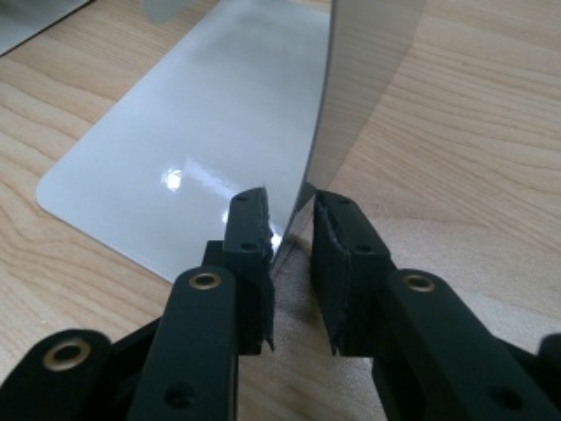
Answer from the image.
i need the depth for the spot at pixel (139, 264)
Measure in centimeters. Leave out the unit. 11.1
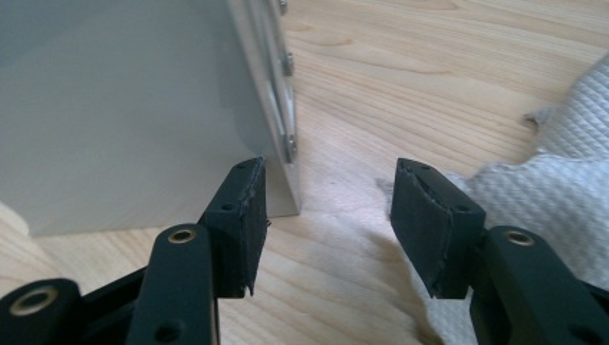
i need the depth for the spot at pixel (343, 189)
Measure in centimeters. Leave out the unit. 14.9
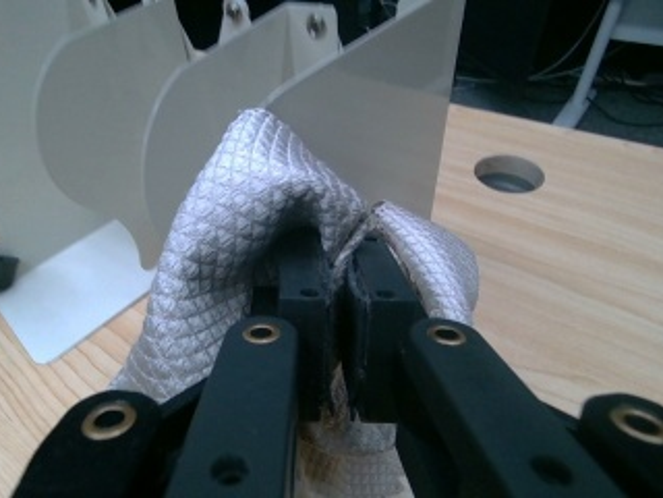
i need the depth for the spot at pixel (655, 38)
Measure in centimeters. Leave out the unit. 141.7
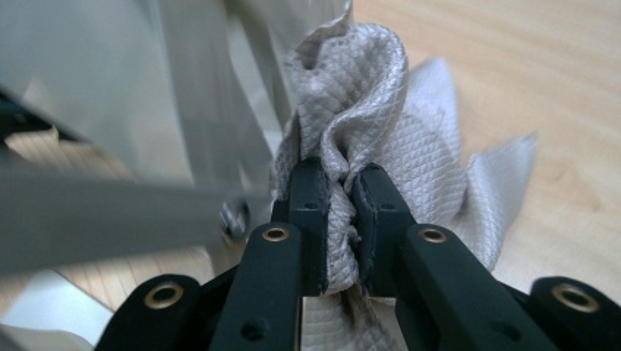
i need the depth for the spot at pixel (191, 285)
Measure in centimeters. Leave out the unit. 6.1
